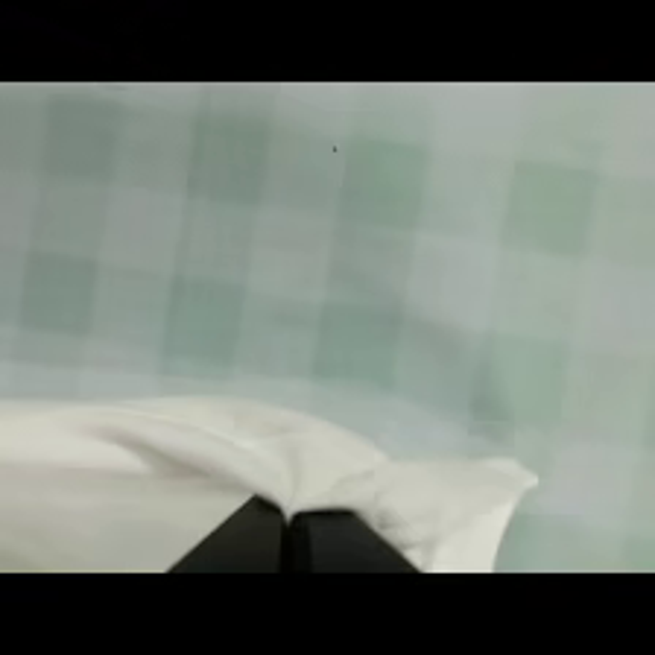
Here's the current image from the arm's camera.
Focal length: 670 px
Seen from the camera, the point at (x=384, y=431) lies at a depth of 0.326 m.
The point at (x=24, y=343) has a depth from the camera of 0.351 m.
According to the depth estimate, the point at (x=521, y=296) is 0.313 m from the camera.
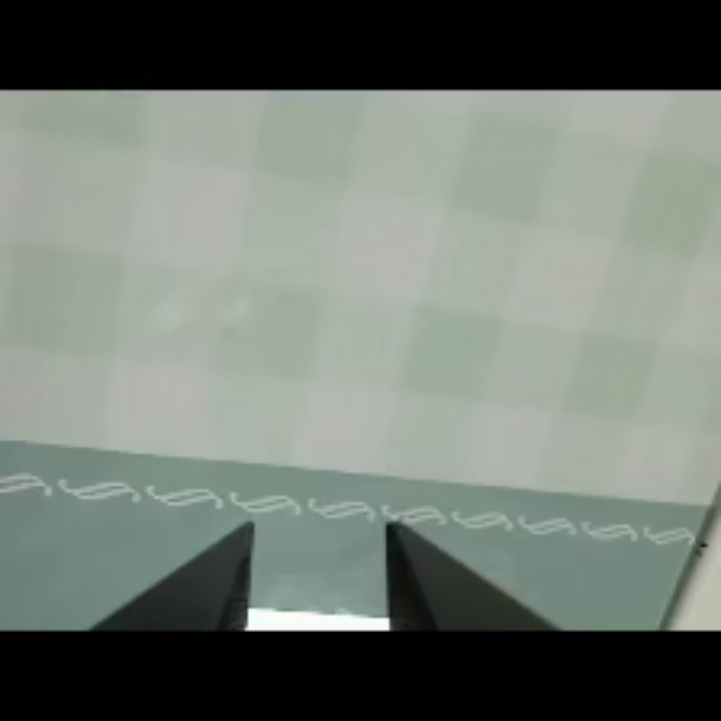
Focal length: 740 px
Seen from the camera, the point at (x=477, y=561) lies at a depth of 0.378 m.
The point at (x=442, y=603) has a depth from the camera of 0.144 m.
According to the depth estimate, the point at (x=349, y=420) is 0.332 m from the camera.
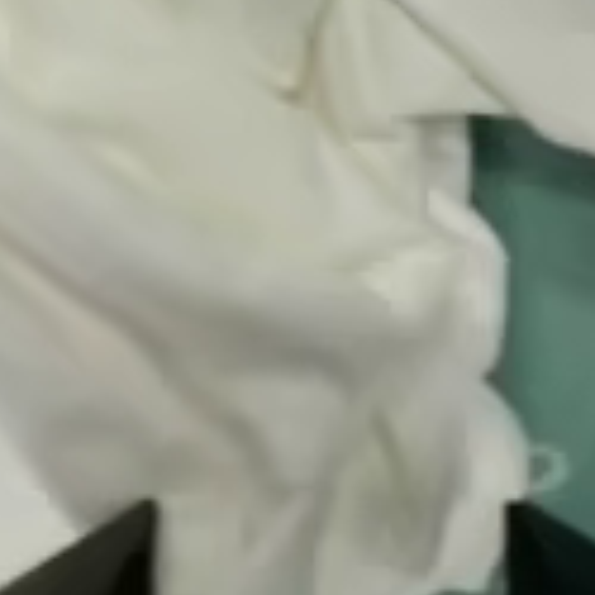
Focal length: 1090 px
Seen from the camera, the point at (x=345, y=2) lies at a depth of 0.181 m.
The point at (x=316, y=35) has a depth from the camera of 0.186 m.
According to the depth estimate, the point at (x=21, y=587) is 0.153 m from the camera.
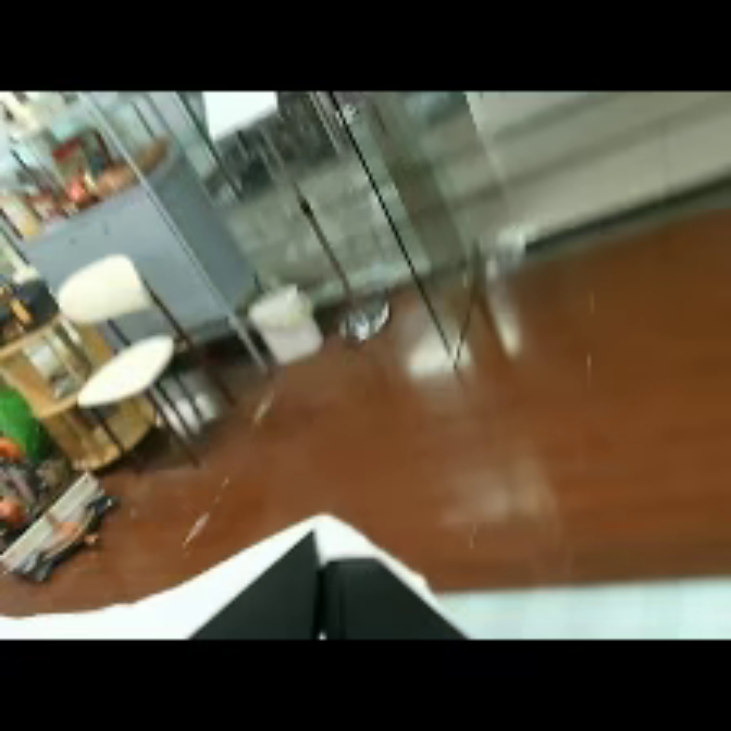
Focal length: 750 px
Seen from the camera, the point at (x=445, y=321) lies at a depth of 2.872 m.
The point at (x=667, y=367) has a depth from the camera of 2.053 m.
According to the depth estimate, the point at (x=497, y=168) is 3.053 m from the camera.
